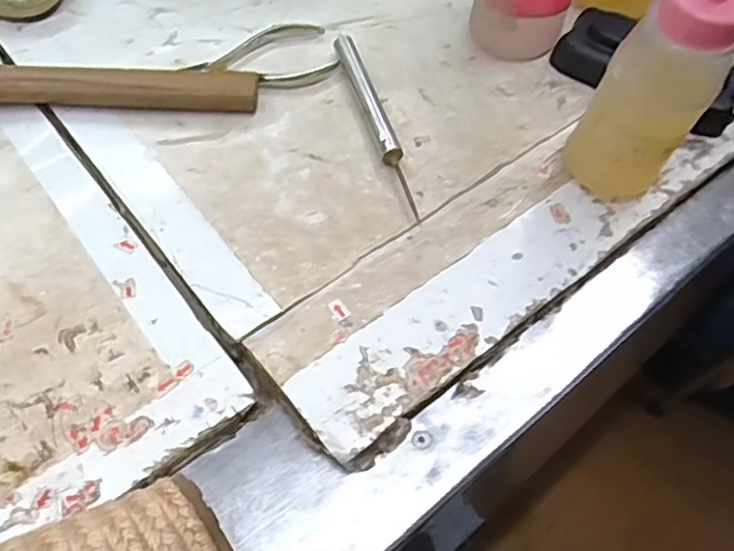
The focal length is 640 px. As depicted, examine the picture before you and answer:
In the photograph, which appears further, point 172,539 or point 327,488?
point 327,488

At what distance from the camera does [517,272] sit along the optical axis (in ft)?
1.081

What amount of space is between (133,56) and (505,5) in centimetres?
23.1

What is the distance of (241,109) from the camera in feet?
1.237

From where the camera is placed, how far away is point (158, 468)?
26.7 cm

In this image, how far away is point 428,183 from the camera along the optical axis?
354 mm

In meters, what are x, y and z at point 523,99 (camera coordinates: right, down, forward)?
(0.095, -0.107, 0.395)

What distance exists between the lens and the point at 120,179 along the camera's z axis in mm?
344

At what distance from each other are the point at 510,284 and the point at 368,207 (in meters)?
0.085

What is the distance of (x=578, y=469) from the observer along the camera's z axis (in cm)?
126.7

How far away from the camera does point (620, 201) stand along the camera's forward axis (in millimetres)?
356

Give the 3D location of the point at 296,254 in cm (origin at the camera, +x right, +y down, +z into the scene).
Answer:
(-3.6, -1.1, 32.6)

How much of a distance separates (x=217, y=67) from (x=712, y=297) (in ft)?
2.020

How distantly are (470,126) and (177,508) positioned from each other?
26.6cm

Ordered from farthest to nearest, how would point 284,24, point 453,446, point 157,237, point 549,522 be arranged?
point 549,522 → point 284,24 → point 157,237 → point 453,446

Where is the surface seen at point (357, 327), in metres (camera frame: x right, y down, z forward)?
(-0.005, 0.025, 0.306)

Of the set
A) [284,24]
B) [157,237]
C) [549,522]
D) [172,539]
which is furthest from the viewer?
[549,522]

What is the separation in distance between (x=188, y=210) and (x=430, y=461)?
0.177 metres

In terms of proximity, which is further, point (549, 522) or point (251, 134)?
point (549, 522)

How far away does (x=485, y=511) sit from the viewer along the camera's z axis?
3.404 ft

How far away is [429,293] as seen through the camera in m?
0.320

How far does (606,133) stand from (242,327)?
0.205 meters

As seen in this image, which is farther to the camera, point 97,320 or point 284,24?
point 284,24
